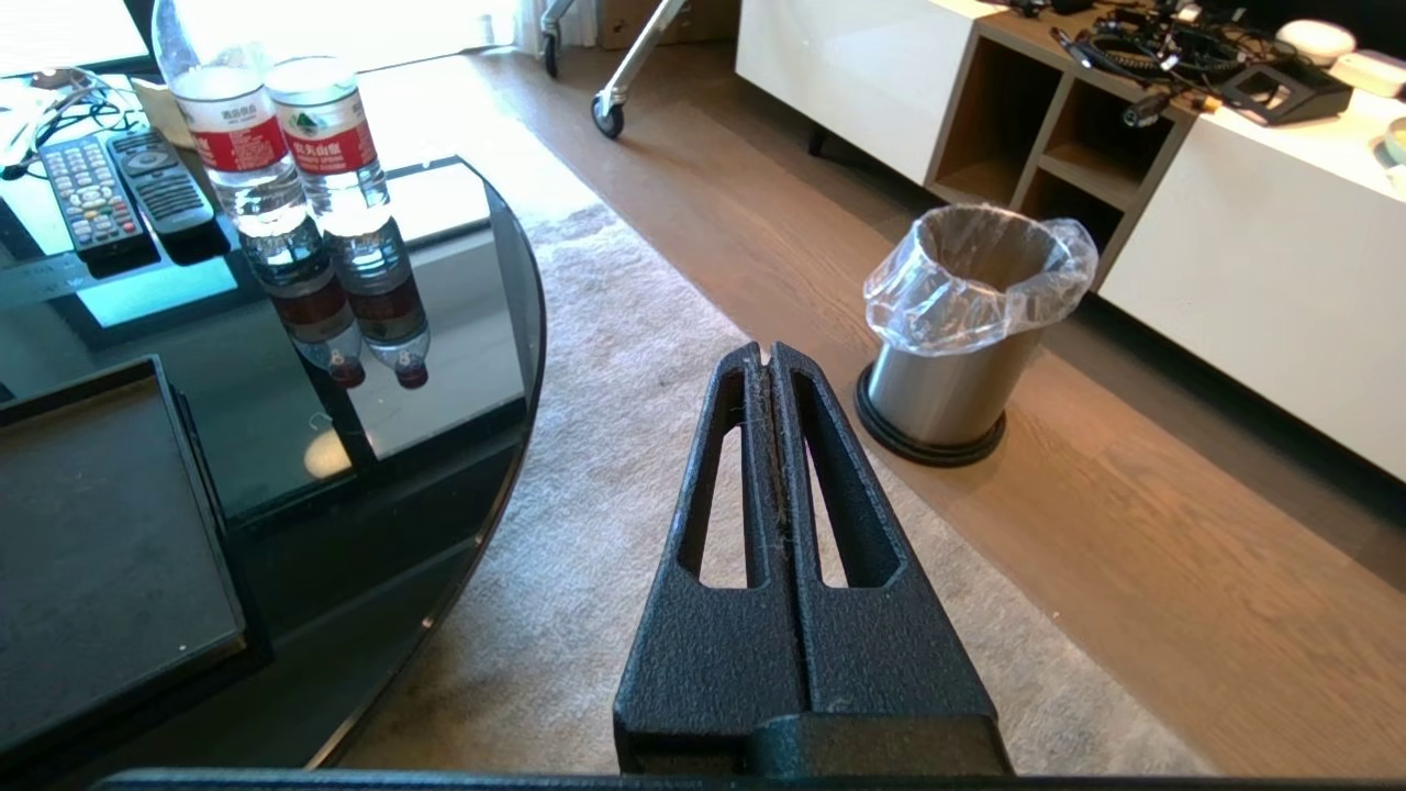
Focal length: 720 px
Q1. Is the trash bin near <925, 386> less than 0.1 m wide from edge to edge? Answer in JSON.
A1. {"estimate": false}

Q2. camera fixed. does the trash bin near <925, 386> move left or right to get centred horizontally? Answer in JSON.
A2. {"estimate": "left"}

